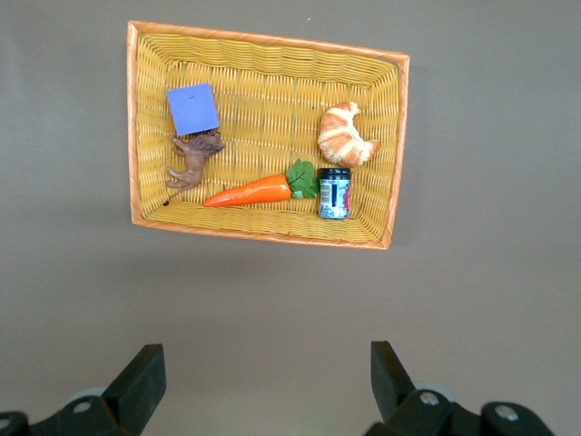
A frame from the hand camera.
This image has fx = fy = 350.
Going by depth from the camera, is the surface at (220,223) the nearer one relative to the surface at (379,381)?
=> nope
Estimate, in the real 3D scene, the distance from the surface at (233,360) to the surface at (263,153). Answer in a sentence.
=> Going straight from the surface at (233,360) to the surface at (263,153) covers 36 cm.
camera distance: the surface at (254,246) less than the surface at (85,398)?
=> nope
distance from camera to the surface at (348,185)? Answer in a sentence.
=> From the lens, the surface at (348,185) is about 54 cm away.
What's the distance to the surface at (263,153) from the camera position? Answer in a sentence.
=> The distance between the lens and the surface at (263,153) is 57 cm.
